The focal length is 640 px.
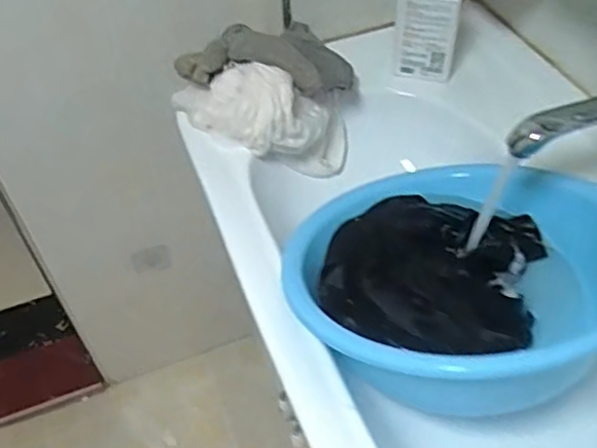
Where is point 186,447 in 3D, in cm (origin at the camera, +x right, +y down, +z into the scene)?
(-23.9, 47.8, 136.6)

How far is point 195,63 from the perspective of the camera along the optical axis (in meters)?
0.781

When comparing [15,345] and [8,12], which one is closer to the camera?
[8,12]

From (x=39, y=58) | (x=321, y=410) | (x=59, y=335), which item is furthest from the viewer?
(x=59, y=335)

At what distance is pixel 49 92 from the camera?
3.001 feet

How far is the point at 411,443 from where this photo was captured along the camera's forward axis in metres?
0.618

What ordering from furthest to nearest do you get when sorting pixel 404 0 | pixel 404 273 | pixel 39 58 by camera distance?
pixel 39 58 → pixel 404 0 → pixel 404 273

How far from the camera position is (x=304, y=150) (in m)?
0.793

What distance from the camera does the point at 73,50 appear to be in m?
0.890

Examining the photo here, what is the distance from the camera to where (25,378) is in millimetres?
1421

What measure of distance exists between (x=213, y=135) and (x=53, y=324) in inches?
36.28

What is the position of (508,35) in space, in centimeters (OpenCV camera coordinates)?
(29.3, -26.3, 89.0)

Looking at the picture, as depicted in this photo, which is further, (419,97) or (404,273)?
(419,97)

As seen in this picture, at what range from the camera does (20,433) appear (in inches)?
52.74

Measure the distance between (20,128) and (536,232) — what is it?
2.347 feet

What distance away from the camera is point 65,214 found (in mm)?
1070

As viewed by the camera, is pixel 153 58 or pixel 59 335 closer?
pixel 153 58

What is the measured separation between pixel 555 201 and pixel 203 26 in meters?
0.543

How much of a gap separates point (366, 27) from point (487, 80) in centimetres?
18.4

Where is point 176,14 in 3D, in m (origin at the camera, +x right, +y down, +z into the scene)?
(-0.173, -0.298, 0.908)

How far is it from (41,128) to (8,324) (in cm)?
75.1

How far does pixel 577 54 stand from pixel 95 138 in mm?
706

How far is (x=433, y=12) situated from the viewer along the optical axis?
2.560 feet
